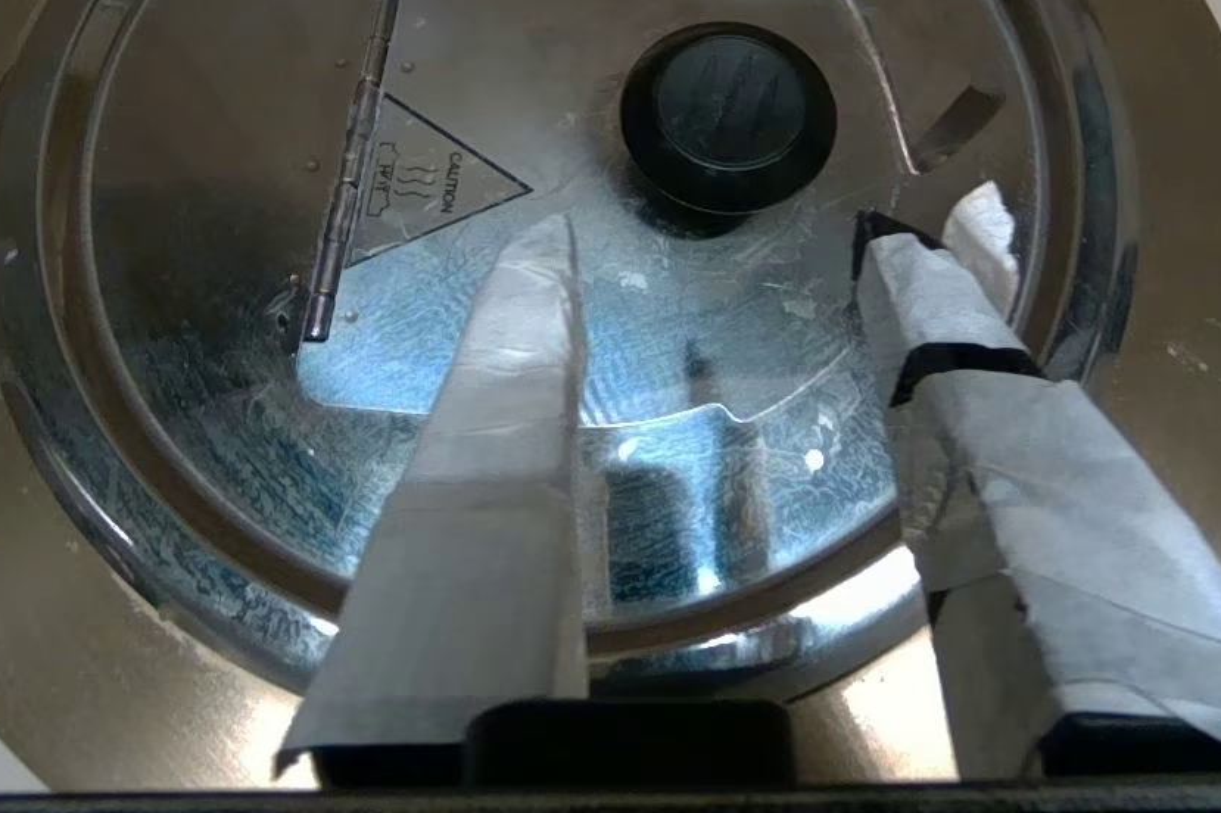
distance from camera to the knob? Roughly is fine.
about 19 centimeters
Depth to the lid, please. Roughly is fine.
about 20 centimeters
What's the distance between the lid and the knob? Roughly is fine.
about 11 centimeters
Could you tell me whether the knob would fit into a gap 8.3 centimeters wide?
yes
